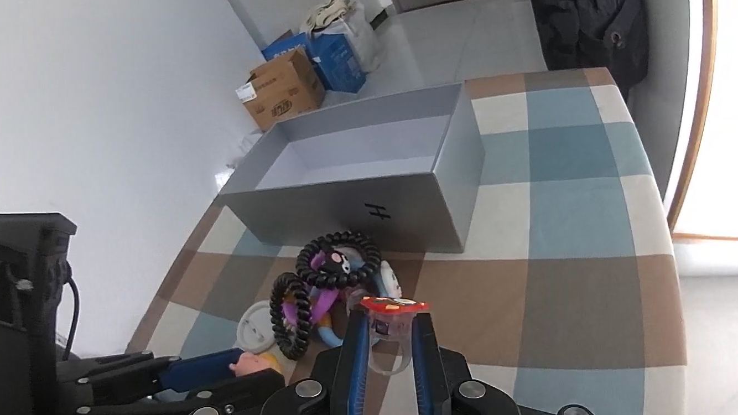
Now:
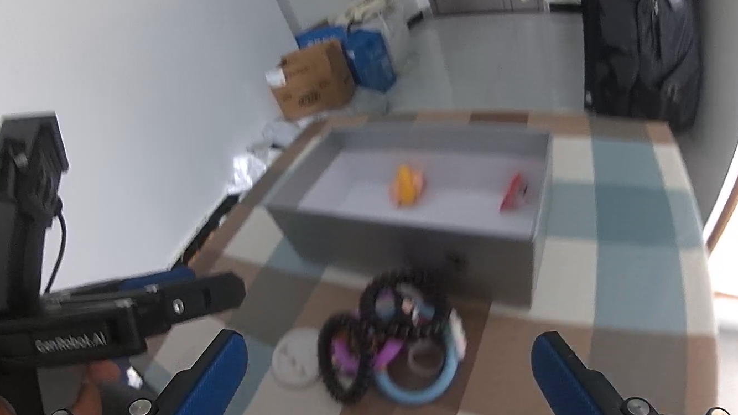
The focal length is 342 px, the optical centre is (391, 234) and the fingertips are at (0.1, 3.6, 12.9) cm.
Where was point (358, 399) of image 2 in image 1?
[303, 352]
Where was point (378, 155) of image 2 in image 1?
[321, 136]
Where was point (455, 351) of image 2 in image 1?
[388, 296]
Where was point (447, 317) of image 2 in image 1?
[378, 266]
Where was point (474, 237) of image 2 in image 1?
[380, 180]
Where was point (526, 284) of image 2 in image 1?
[449, 224]
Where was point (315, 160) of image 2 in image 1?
[265, 149]
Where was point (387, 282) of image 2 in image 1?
[323, 245]
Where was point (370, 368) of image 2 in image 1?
[308, 320]
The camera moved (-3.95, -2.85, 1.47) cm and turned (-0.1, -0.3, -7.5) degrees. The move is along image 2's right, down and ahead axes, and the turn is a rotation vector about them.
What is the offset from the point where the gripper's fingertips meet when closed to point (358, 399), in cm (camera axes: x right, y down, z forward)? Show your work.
Same point in image 1: (303, 352)
Lens distortion: too large to triangulate
Depth ≈ 16.5 cm
Right of the camera ≈ -1.7 cm
Down from the camera ≈ 8.7 cm
Offset = (right, down, depth) - fingertips = (-1.7, 8.7, 16.5) - (0.1, 3.6, 12.9) = (-1.8, 5.1, 3.6) cm
Between the fingers? no
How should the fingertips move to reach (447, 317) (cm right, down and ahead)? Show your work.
Same point in image 1: (378, 266)
Lens distortion: small
Without the rotation = (378, 266) rotated by (0.1, 0.3, 7.5) degrees = (376, 264)
Shift in x = 376 - 447 = -71 px
Pixels from centre = 376 - 391 = -15 px
Depth = (focal length * move right - pixels from centre * move ahead) / shift = (342 * (-3.95) - (-15) * 1.47) / (-71) = (-1350.9 - (-22.05)) / (-71) = -1328.85 / (-71) = 18.7 cm
Right of the camera ≈ 3.2 cm
Down from the camera ≈ 4.7 cm
Offset = (right, down, depth) - fingertips = (3.2, 4.7, 18.7) - (0.1, 3.6, 12.9) = (3.1, 1.1, 5.8) cm
Between the fingers? no
